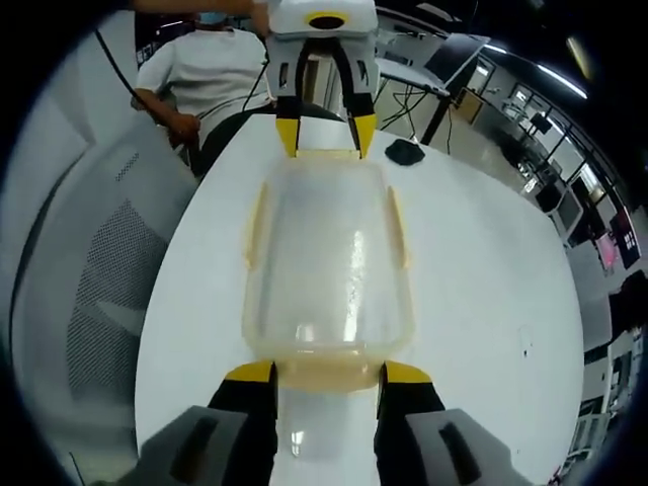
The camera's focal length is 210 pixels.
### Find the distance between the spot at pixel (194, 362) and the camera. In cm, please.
around 17.6 cm

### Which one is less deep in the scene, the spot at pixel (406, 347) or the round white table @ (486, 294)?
the spot at pixel (406, 347)

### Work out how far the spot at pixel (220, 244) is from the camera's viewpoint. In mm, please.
around 244 mm

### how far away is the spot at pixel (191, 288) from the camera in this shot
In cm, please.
around 21.3 cm

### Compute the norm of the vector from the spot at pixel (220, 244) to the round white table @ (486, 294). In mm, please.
around 400 mm

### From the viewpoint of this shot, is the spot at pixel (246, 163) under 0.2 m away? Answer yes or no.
no

